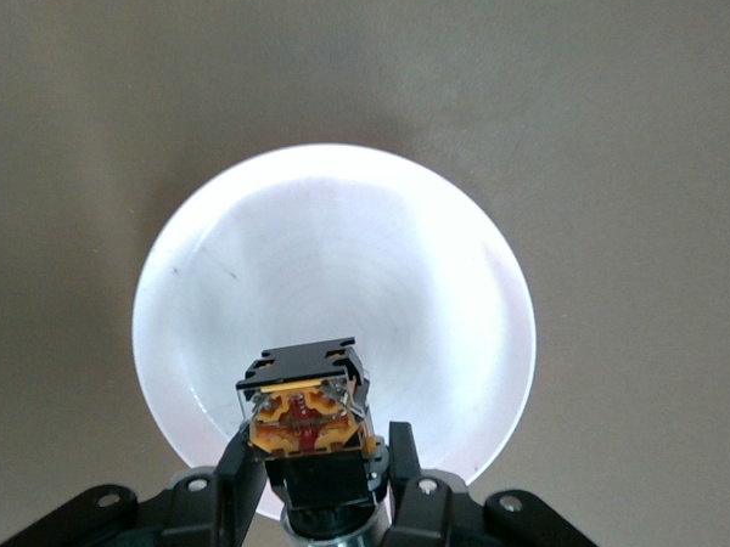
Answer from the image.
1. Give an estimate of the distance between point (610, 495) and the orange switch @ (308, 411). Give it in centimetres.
Approximately 19.9 cm
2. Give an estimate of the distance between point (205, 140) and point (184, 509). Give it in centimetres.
Approximately 16.3 cm
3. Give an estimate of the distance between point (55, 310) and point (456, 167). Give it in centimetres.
Approximately 21.1 cm
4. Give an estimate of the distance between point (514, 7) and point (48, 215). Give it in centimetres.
Approximately 23.6 cm
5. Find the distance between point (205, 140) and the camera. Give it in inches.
Approximately 8.5 in
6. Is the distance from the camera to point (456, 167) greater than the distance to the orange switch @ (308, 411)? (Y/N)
Y
